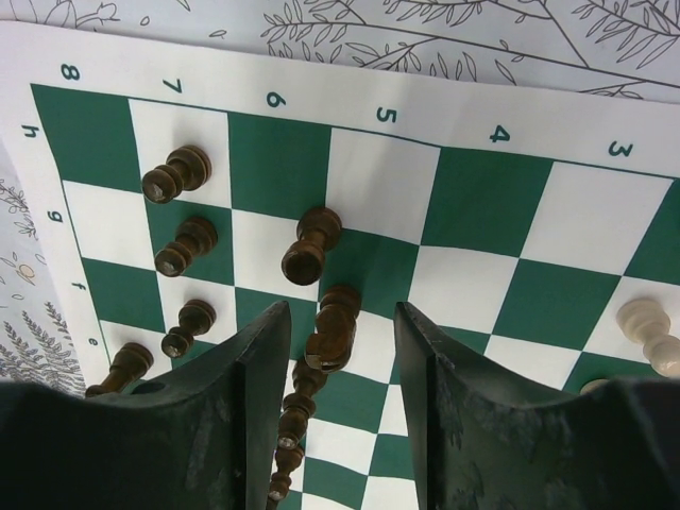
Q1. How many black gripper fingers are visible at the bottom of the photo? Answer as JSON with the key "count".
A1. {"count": 2}

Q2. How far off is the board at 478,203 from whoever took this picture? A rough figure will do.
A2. Approx. 6 inches.

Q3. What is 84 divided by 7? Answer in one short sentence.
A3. 84 divided by 7 is 12.

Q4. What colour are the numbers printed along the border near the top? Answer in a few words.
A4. Dark green

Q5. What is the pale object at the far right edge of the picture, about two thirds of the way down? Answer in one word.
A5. Pawn

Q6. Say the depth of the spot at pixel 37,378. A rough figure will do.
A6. Approx. 10 inches.

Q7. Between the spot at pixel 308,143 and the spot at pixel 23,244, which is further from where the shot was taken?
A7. The spot at pixel 23,244.

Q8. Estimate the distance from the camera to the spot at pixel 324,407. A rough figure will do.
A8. Approx. 8 inches.

